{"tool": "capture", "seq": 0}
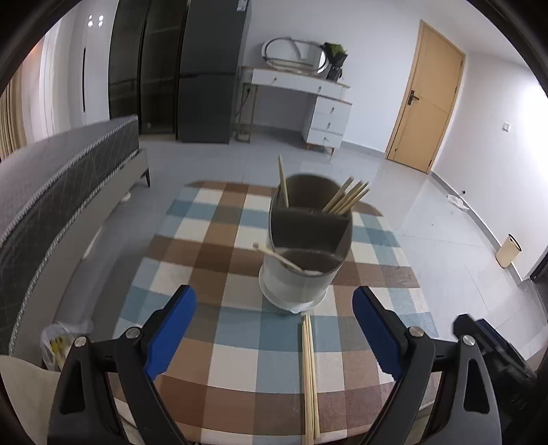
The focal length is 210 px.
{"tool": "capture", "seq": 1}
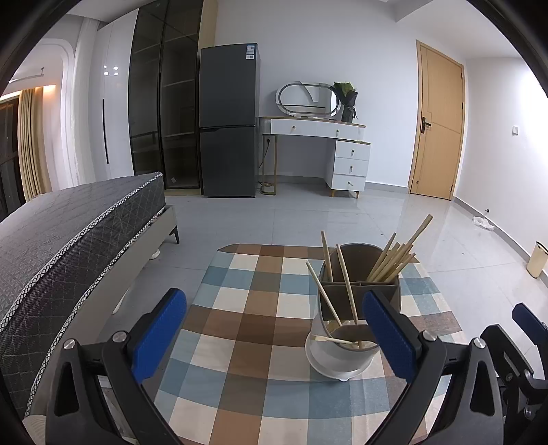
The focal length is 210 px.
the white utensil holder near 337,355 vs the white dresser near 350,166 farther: the white dresser
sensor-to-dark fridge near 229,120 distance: 5 feet
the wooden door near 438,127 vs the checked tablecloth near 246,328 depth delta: 5 feet
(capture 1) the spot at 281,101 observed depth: 6 feet
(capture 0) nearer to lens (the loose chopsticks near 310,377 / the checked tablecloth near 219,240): the loose chopsticks
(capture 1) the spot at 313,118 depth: 5 feet
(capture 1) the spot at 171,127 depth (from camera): 5 feet
